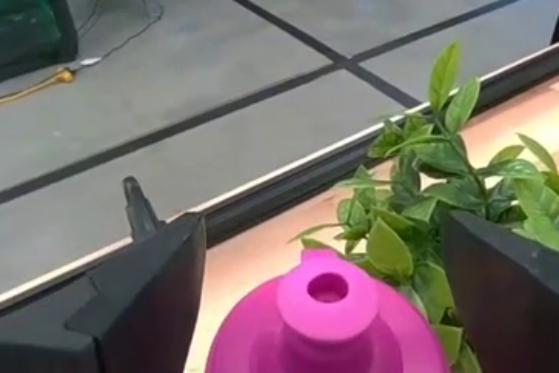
**How far away does the toy at (x=319, y=341) sit from the point where this was shot? Round it.**
Close to 8 cm.

